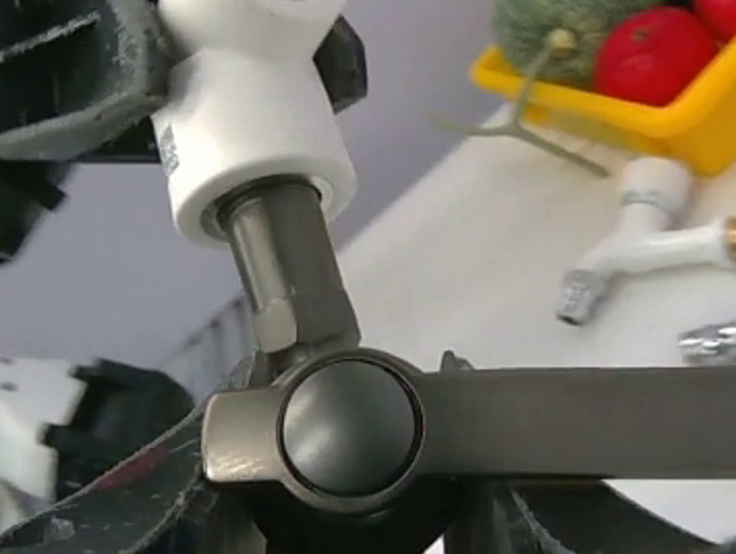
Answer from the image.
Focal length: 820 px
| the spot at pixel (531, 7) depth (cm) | 53 |
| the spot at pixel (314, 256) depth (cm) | 15 |
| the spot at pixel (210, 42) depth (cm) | 16 |
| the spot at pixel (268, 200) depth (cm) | 15 |
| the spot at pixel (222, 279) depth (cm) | 80 |
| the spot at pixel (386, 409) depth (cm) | 10 |
